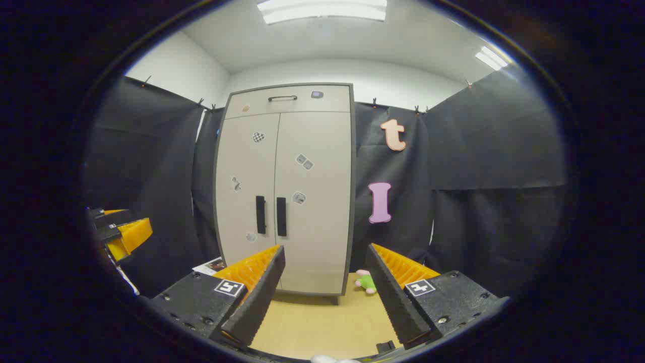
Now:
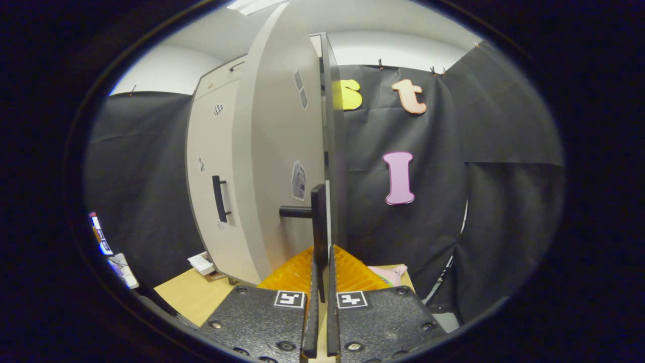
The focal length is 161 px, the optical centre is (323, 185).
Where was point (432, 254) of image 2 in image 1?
hidden
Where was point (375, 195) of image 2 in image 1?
[360, 216]
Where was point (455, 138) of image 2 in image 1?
[426, 170]
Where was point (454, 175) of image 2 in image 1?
[423, 200]
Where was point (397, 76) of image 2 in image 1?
[386, 115]
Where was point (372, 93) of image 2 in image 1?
[363, 131]
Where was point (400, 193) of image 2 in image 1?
[380, 214]
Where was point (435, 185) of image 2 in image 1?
[408, 208]
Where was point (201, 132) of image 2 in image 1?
[238, 155]
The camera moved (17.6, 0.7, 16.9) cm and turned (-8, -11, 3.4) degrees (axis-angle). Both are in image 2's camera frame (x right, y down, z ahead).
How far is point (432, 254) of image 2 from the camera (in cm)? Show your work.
Same point in image 1: hidden, so can't triangulate
Depth by eye: about 84.9 cm
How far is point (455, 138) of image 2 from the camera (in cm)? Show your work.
Same point in image 1: (426, 170)
Lens distortion: too large to triangulate
Depth by eye: about 72.5 cm
